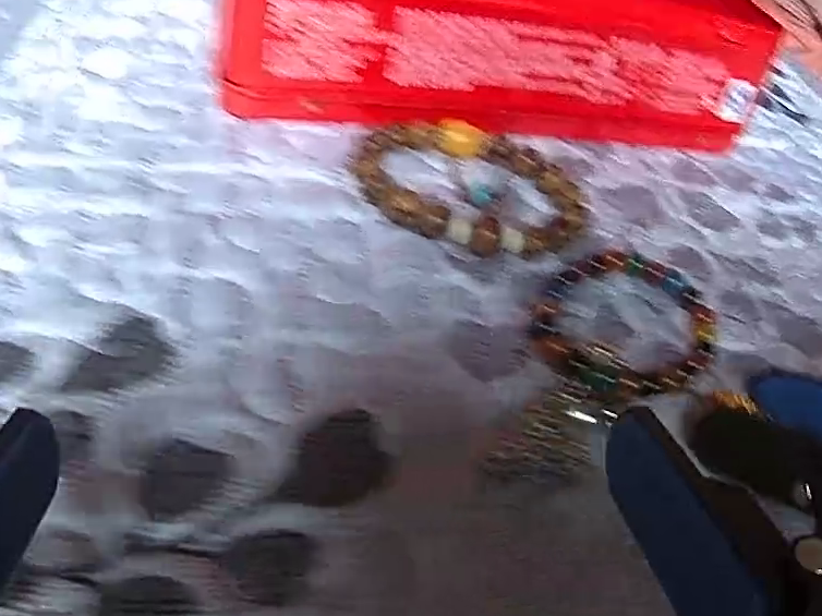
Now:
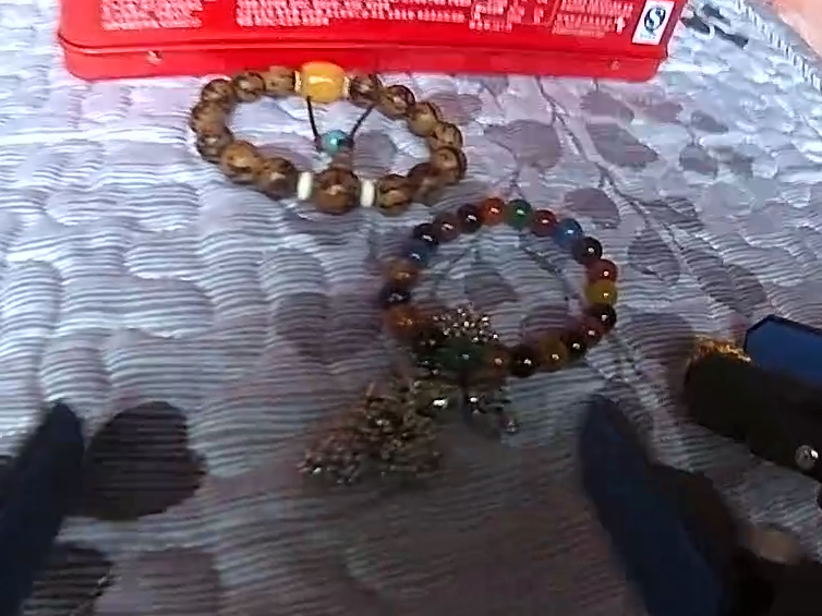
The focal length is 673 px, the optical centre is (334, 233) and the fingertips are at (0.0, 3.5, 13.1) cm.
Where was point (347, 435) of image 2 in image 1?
[513, 441]
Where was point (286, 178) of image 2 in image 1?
[443, 223]
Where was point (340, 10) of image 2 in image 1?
[479, 76]
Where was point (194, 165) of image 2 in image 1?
[358, 205]
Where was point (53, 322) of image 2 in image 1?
[245, 334]
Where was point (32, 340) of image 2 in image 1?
[225, 349]
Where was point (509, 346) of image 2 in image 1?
[638, 372]
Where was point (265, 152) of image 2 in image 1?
[426, 199]
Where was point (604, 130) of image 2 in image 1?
[695, 197]
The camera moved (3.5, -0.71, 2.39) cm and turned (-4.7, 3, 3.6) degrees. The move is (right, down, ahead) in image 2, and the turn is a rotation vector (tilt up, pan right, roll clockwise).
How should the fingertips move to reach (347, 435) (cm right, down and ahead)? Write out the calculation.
In image 1: (513, 441)
Lens distortion: too large to triangulate
Estimated depth ≈ 13.5 cm
Right of the camera ≈ 0.3 cm
Down from the camera ≈ 4.2 cm
Offset = (right, down, depth) − fingertips = (0.3, 4.2, 13.5) − (0.0, 3.5, 13.1) = (0.3, 0.7, 0.4) cm
Between the fingers? yes
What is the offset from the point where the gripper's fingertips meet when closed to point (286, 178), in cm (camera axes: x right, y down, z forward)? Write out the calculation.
In image 1: (443, 223)
Lens distortion: small
With the camera's turn undone = (443, 223) rotated by (4.7, -3, -3.6) degrees = (405, 162)
Parallax in x = 405 − 286 = 119 px
Pixels from centre = 405 − 334 = 71 px
Depth = (focal length × move right − pixels from centre × move ahead) / parallax = (673 × 3.5 − 71 × 2.39) / 119 = (2355.5 − 169.69) / 119 = 2185.81 / 119 = 18.4 cm
Right of the camera = (x − centre x) × depth / focal length = (286 − 334) × 18.4 / 673 = -1.3 cm
Down from the camera = (y − centre y) × depth / focal length = (178 − 233) × 18.4 / 673 = -1.5 cm
Offset = (right, down, depth) − fingertips = (-1.3, -1.5, 18.4) − (0.0, 3.5, 13.1) = (-1.3, -5.0, 5.3) cm
Between the fingers? no
